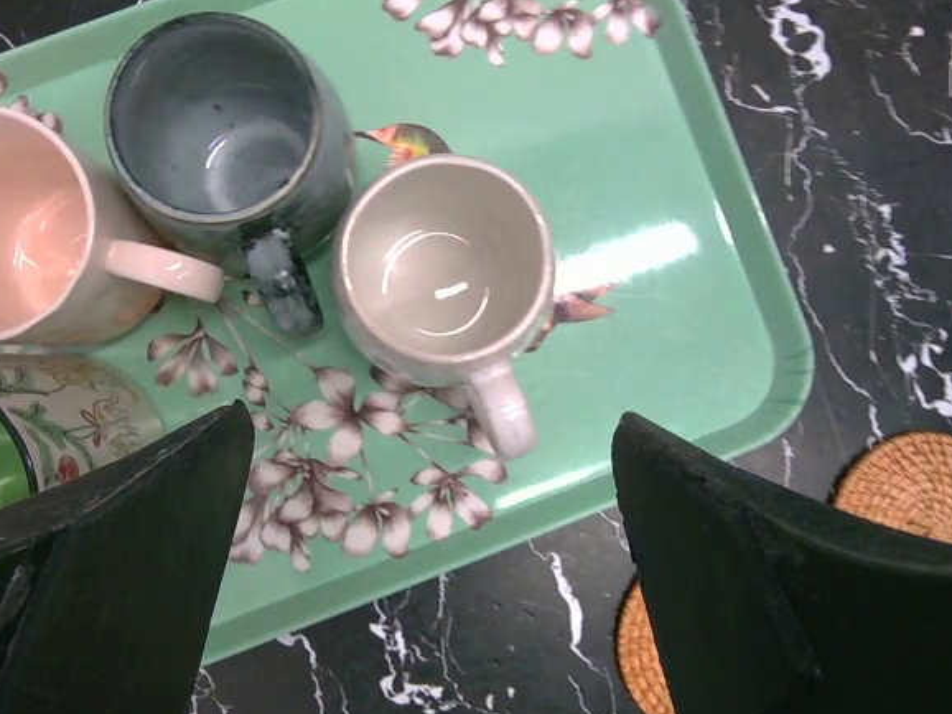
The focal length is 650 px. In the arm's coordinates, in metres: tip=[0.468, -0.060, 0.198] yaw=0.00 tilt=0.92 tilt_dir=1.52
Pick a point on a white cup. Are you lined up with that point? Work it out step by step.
White cup: pixel (443, 266)
Going straight down, the gripper lands at: (415, 399)
Error right in the picture ≈ 0.013 m
Error up in the picture ≈ 0.064 m
Picture right, in the arm's axes = (cos(yaw), sin(yaw)) = (cos(0.00), sin(0.00)) = (1.000, 0.000)
Picture up, in the arm's axes = (-sin(yaw), cos(yaw)) = (0.000, 1.000)
Move = error right * picture right + error up * picture up = 0.013 * (1.000, 0.000) + 0.064 * (0.000, 1.000) = (0.013, 0.064) m
New position = tip + move = (0.468, -0.060) + (0.013, 0.064) = (0.481, 0.004) m
Length of the move = sqrt(0.013^2 + 0.064^2) = 0.065 m
Lined up (within 0.02 m)? 0.065 >= 0.02, so no
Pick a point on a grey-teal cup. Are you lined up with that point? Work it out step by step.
Grey-teal cup: pixel (219, 127)
Going straight down, the gripper lands at: (415, 399)
Error right in the picture ≈ -0.095 m
Error up in the picture ≈ 0.130 m
Picture right, in the arm's axes = (cos(yaw), sin(yaw)) = (cos(0.00), sin(0.00)) = (1.000, 0.000)
Picture up, in the arm's axes = (-sin(yaw), cos(yaw)) = (0.000, 1.000)
Move = error right * picture right + error up * picture up = -0.095 * (1.000, 0.000) + 0.130 * (0.000, 1.000) = (-0.095, 0.130) m
New position = tip + move = (0.468, -0.060) + (-0.095, 0.130) = (0.373, 0.070) m
Length of the move = sqrt((-0.095)^2 + 0.130^2) = 0.161 m
Lined up (within 0.02 m)? 0.161 >= 0.02, so no
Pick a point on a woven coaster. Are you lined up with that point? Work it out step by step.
Woven coaster: pixel (918, 479)
Going straight down, the gripper lands at: (415, 399)
Error right in the picture ≈ 0.257 m
Error up in the picture ≈ -0.042 m
Picture right, in the arm's axes = (cos(yaw), sin(yaw)) = (cos(0.00), sin(0.00)) = (1.000, 0.000)
Picture up, in the arm's axes = (-sin(yaw), cos(yaw)) = (0.000, 1.000)
Move = error right * picture right + error up * picture up = 0.257 * (1.000, 0.000) + (-0.042) * (0.000, 1.000) = (0.257, -0.042) m
New position = tip + move = (0.468, -0.060) + (0.257, -0.042) = (0.725, -0.102) m
Length of the move = sqrt(0.257^2 + (-0.042)^2) = 0.260 m
Lined up (within 0.02 m)? 0.260 >= 0.02, so no
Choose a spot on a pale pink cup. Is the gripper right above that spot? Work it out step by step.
Pale pink cup: pixel (4, 225)
Going straight down, the gripper lands at: (415, 399)
Error right in the picture ≈ -0.188 m
Error up in the picture ≈ 0.079 m
Picture right, in the arm's axes = (cos(yaw), sin(yaw)) = (cos(0.00), sin(0.00)) = (1.000, 0.000)
Picture up, in the arm's axes = (-sin(yaw), cos(yaw)) = (0.000, 1.000)
Move = error right * picture right + error up * picture up = -0.188 * (1.000, 0.000) + 0.079 * (0.000, 1.000) = (-0.188, 0.079) m
New position = tip + move = (0.468, -0.060) + (-0.188, 0.079) = (0.280, 0.019) m
Length of the move = sqrt((-0.188)^2 + 0.079^2) = 0.204 m
Lined up (within 0.02 m)? 0.204 >= 0.02, so no
